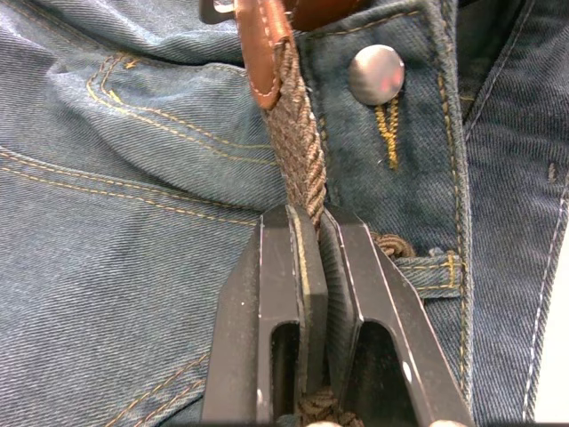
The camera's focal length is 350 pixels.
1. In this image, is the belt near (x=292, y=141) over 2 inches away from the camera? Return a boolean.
True
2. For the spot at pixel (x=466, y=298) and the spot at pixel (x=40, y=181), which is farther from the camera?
The spot at pixel (x=40, y=181)
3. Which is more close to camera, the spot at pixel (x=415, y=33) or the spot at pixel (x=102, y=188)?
The spot at pixel (x=415, y=33)
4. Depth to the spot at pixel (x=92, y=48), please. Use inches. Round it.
About 6 inches
